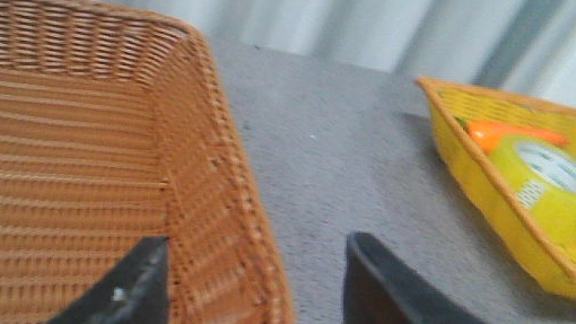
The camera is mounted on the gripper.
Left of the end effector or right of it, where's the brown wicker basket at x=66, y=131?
Left.
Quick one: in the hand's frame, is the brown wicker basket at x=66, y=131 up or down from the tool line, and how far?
60 mm down.
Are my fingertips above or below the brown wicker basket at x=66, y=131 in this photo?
Below.
